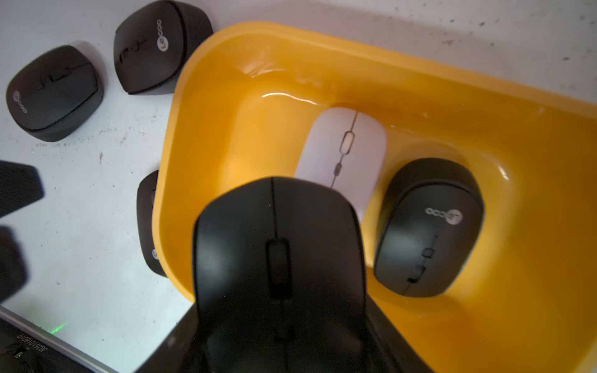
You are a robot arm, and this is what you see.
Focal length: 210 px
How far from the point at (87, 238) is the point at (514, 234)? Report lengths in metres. 0.399
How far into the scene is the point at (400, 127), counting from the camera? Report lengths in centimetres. 16.0
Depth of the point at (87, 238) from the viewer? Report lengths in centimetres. 23.7
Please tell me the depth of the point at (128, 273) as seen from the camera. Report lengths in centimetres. 23.3
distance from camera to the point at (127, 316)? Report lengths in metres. 0.241
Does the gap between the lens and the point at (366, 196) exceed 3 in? yes
